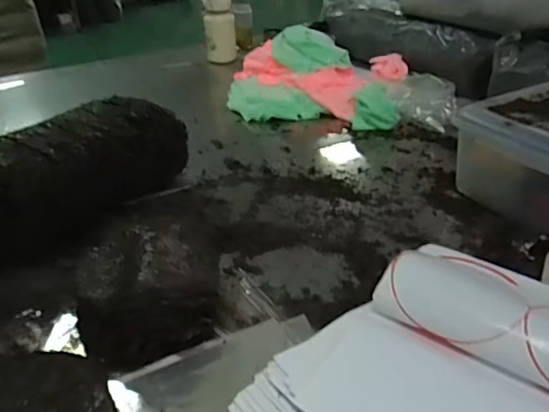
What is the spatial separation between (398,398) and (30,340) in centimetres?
45.3

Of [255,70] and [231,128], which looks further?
[231,128]

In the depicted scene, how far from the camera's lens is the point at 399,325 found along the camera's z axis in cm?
59.8

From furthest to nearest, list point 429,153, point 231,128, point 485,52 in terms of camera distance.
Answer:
point 231,128 → point 485,52 → point 429,153

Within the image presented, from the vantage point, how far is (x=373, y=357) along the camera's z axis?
0.561 meters

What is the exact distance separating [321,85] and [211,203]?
0.518 metres

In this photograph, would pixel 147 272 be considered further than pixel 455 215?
No

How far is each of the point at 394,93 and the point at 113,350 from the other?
3.390ft

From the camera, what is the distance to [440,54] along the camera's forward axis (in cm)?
137.0

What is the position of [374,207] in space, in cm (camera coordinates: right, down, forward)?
(17.6, 0.2, 89.7)

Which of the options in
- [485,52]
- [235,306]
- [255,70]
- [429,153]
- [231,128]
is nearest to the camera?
[235,306]

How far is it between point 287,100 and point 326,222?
0.553 m

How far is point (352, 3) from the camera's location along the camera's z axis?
1659 mm

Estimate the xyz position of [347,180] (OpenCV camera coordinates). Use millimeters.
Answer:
(140, -48, 971)

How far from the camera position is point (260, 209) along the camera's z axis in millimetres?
896

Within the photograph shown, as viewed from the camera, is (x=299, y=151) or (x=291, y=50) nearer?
(x=299, y=151)

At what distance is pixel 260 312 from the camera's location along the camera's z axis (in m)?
0.670

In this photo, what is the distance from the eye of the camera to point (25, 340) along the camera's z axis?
640 millimetres

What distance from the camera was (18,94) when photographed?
1413 millimetres

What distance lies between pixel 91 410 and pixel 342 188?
22.87 inches

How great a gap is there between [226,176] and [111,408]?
1.825ft

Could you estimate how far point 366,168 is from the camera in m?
1.014

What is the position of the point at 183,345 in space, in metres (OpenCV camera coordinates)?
(-0.108, 0.166, 0.603)
